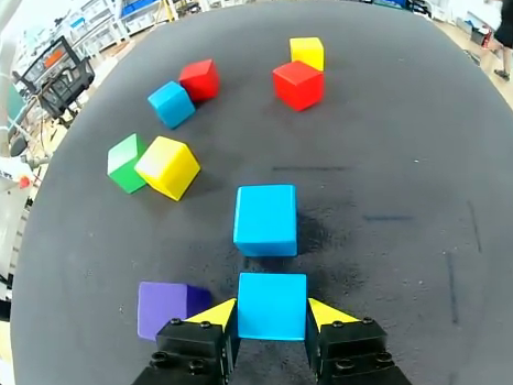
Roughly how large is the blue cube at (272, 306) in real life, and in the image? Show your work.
True span ≈ 3.0 cm
Endpoints: (236, 305), (306, 308)
Span in pixels = √((306 - 236)² + (308 - 305)²) = 70 px
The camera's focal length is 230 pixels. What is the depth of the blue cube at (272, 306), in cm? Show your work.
Depth = focal length × true span / span in pixels = 230 × 3.0 / 70 = 9.9 cm
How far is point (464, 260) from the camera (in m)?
0.119
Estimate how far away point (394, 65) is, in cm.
20.6
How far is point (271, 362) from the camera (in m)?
0.110
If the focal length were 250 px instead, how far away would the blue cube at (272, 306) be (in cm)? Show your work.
Depth = focal length × true span / span in pixels = 250 × 3.0 / 70 = 10.7 cm
